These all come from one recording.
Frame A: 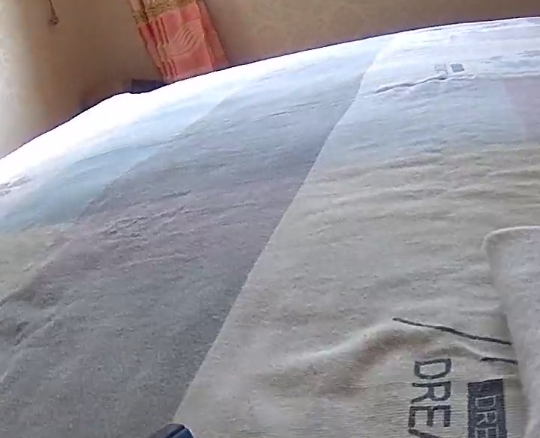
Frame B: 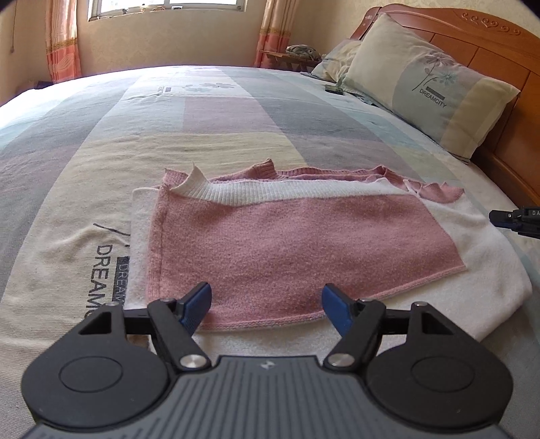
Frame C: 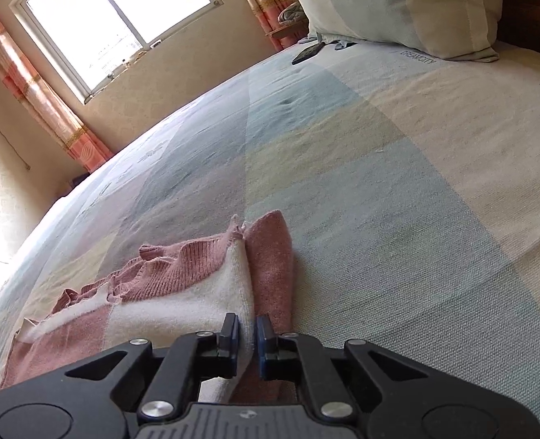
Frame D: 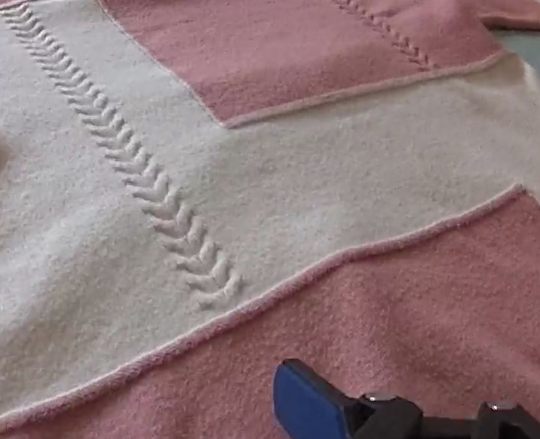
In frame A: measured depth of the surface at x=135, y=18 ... 231 cm
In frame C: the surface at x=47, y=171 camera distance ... 226 cm
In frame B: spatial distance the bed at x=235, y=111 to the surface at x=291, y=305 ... 44 cm
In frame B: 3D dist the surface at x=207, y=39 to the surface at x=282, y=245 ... 241 cm
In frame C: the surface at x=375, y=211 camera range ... 21 cm
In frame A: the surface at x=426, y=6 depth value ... 218 cm
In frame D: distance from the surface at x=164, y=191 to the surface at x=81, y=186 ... 4 cm
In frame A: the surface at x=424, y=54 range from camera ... 86 cm
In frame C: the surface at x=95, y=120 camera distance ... 226 cm
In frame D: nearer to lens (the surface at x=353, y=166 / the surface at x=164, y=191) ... the surface at x=164, y=191
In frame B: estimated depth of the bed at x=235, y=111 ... 48 cm
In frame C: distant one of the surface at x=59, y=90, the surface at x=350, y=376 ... the surface at x=59, y=90
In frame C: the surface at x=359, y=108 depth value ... 34 cm
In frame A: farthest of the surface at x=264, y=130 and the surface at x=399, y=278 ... the surface at x=264, y=130
